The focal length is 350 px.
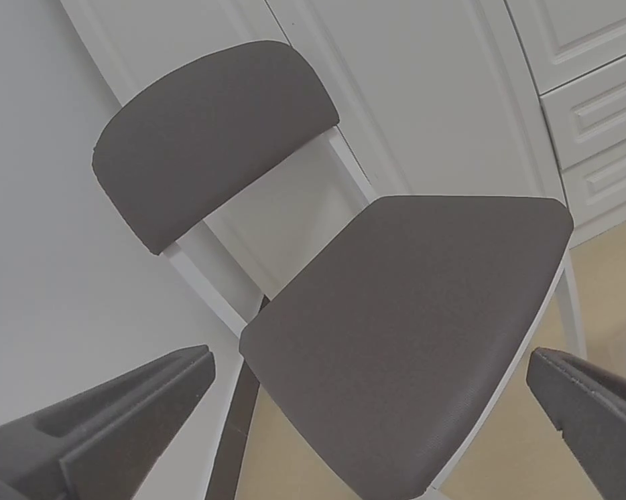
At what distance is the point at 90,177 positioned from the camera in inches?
32.02

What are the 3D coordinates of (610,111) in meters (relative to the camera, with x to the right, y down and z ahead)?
(0.629, -0.272, 0.527)

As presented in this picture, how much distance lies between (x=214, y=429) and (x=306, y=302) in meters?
0.603

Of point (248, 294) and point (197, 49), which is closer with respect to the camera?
point (197, 49)

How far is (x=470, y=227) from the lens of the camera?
421mm

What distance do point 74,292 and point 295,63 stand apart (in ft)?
2.148

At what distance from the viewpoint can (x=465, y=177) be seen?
685 mm

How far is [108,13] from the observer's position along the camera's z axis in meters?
0.569

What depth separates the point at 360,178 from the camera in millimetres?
644

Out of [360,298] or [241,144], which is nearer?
[360,298]

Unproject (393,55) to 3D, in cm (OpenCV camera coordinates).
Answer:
(14.1, -35.6, 55.8)

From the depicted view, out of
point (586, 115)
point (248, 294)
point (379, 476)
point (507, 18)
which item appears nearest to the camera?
point (379, 476)

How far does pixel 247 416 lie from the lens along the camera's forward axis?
991mm

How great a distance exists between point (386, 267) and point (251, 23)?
19.66 inches

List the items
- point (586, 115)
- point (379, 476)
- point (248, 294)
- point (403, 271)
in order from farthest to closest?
point (248, 294) → point (586, 115) → point (403, 271) → point (379, 476)

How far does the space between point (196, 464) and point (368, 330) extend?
67.8 centimetres

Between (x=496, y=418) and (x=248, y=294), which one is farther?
(x=248, y=294)

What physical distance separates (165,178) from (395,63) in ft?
1.463

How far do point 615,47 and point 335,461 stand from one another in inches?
33.36

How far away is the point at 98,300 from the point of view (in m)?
0.742

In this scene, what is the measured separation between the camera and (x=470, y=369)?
0.282 m

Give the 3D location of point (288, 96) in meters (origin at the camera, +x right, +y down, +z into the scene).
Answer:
(-0.046, -0.251, 0.536)

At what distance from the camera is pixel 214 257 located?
111.9cm
